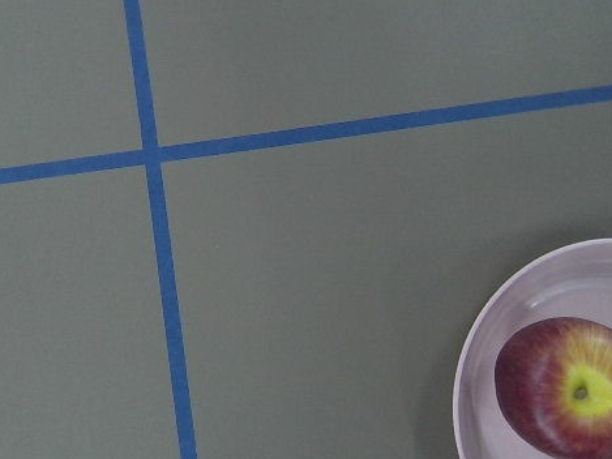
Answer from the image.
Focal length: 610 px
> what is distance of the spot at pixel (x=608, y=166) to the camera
about 0.397 m
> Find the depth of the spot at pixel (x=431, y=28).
about 0.402 m
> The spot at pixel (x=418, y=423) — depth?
about 0.376 m
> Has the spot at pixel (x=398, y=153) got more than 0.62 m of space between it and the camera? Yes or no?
no
